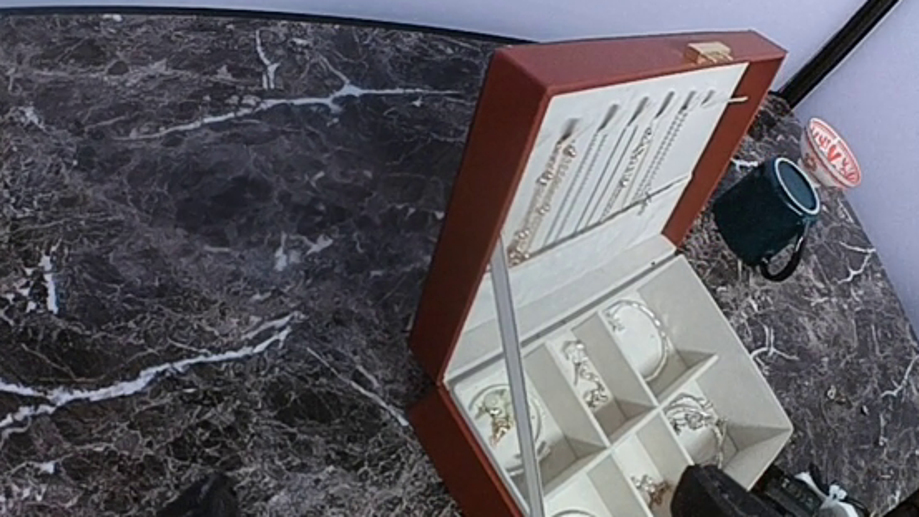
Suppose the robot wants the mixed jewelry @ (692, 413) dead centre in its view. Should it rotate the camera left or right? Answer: Right
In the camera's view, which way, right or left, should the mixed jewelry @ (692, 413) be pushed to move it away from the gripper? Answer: Right
